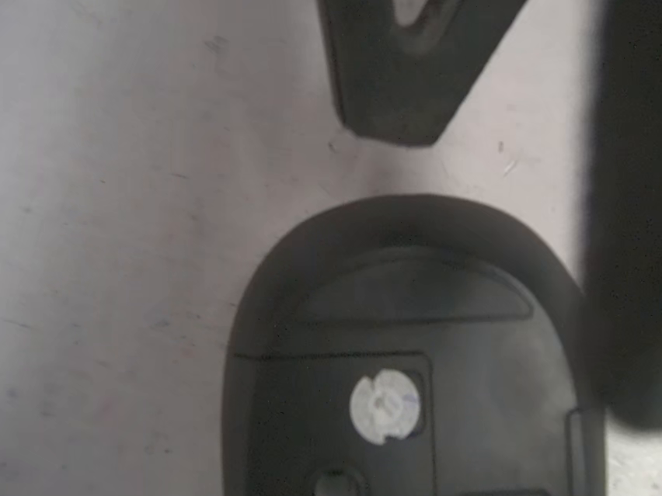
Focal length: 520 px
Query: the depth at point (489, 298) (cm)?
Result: 8.4 cm
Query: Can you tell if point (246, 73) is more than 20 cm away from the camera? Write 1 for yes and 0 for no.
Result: 0
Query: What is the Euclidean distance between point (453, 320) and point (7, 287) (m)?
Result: 0.100 m
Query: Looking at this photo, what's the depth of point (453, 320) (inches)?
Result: 3.3 in
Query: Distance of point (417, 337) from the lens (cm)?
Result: 8.4 cm
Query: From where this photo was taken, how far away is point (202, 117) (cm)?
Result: 12.1 cm
